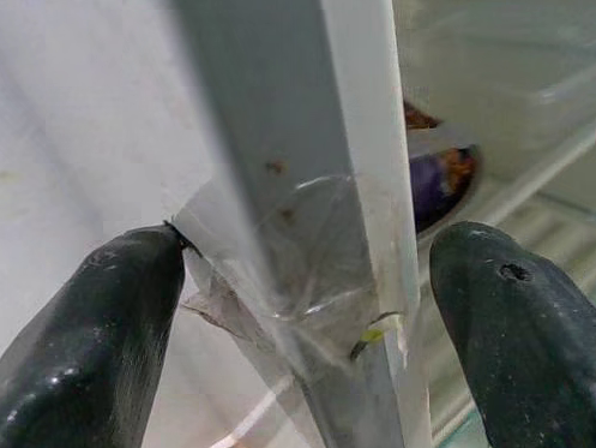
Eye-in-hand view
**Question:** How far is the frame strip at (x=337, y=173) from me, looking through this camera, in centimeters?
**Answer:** 7.3 cm.

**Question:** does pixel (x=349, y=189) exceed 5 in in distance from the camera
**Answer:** No.

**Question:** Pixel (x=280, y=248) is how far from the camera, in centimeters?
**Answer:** 7.3 cm.

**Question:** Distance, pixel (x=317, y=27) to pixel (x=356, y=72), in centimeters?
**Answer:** 0.9 cm.

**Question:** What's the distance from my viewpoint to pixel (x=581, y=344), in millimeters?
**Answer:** 62 mm.

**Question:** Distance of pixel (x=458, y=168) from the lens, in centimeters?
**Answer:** 30.6 cm.

